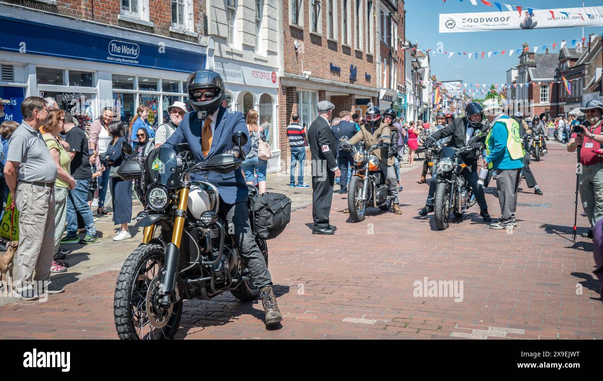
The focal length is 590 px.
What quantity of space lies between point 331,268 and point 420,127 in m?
28.8

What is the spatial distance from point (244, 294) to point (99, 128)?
22.7ft

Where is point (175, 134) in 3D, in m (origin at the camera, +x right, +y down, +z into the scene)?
(-0.97, -0.42, 4.55)

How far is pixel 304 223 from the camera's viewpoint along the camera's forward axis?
32.9 ft

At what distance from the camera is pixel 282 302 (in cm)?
539

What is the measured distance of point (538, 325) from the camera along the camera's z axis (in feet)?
15.3

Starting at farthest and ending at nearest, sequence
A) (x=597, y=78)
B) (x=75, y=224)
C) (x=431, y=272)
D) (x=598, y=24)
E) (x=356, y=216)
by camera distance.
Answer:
(x=597, y=78), (x=598, y=24), (x=356, y=216), (x=75, y=224), (x=431, y=272)

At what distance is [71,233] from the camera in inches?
331

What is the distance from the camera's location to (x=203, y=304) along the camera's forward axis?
541 cm

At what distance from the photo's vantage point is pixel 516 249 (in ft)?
25.2

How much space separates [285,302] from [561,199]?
911 centimetres

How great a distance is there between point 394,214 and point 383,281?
4.85 meters

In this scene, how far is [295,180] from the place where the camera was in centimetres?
1752

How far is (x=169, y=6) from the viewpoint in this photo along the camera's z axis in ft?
46.0

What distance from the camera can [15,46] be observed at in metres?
9.88

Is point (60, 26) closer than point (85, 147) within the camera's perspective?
No

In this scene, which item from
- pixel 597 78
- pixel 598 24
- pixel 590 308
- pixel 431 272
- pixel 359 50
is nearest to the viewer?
pixel 590 308

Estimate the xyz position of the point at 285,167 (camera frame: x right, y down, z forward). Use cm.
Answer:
(-55, -81, 2052)

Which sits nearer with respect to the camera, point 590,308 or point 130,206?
point 590,308

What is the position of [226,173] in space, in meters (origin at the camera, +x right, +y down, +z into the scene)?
(-0.54, -0.12, 4.27)

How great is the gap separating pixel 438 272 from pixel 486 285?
65 cm

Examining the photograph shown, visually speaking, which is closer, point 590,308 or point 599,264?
point 599,264

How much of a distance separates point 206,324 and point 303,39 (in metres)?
18.0
